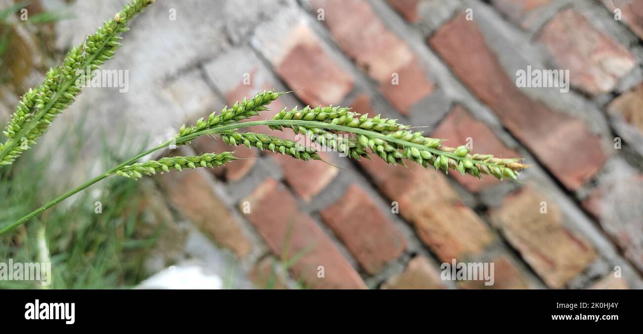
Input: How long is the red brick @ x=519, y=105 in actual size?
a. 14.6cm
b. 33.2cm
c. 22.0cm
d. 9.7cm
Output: c
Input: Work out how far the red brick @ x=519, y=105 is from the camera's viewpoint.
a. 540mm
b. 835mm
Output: a
